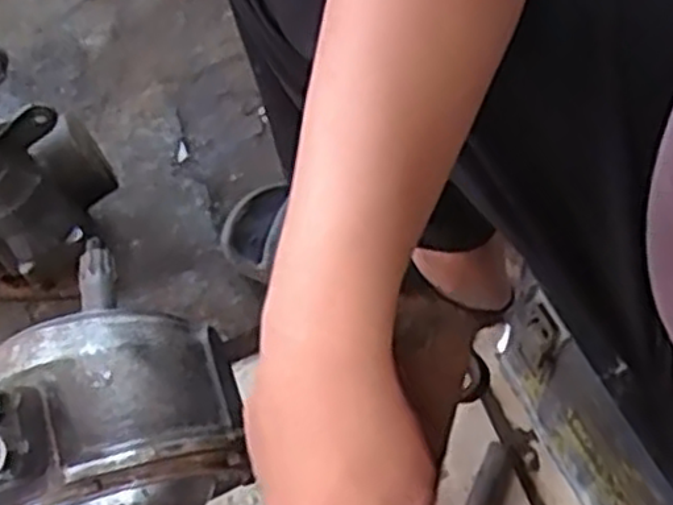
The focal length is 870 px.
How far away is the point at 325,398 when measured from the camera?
0.371 m

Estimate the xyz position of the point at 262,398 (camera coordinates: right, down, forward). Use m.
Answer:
(-0.032, 0.063, 0.378)

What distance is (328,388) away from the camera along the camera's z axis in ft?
1.214

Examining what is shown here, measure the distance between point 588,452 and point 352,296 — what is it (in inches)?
17.72

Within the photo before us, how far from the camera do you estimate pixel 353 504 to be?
0.387 m

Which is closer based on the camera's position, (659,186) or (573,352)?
(659,186)

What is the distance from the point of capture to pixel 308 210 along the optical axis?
386 mm

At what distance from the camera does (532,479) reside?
32.93 inches

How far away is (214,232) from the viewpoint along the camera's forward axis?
954 mm

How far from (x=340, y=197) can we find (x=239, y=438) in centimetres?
19.5

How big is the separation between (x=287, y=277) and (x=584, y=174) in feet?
0.703

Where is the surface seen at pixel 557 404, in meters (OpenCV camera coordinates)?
(0.188, 0.128, 0.756)

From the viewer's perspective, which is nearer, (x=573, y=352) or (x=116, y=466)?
(x=116, y=466)

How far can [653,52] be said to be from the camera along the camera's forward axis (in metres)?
0.474

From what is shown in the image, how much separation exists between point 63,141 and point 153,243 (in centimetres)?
14.7

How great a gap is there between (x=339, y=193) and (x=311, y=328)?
0.059 metres

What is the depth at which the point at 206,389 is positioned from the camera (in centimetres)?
52.8

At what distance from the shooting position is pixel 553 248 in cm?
54.3

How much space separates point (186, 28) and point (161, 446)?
0.742m

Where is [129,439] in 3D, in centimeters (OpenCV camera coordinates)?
(-11.3, 10.2, 47.9)
